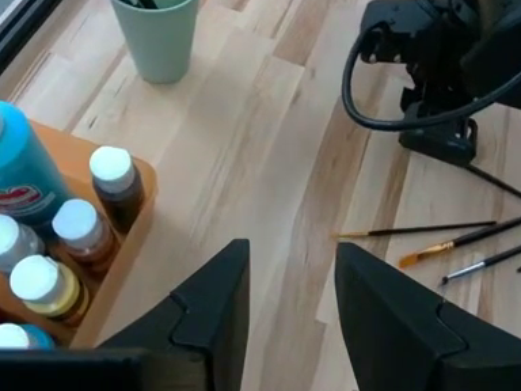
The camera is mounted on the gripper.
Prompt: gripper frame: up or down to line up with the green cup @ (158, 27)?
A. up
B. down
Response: A

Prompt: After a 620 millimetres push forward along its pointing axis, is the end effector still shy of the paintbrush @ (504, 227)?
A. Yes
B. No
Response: B

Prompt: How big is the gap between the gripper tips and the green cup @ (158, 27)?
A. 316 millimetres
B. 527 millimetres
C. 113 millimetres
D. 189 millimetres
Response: A

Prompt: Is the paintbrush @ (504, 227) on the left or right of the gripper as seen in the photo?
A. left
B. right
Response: B

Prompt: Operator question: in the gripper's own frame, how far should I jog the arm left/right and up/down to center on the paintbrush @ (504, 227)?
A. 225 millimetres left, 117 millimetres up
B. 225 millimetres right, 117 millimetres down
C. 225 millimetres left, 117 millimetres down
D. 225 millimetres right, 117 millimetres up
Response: B

